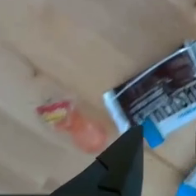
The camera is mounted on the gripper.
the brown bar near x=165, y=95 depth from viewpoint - 6.5 inches
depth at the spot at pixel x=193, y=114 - 6.4 inches
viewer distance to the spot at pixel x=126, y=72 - 7.0 inches
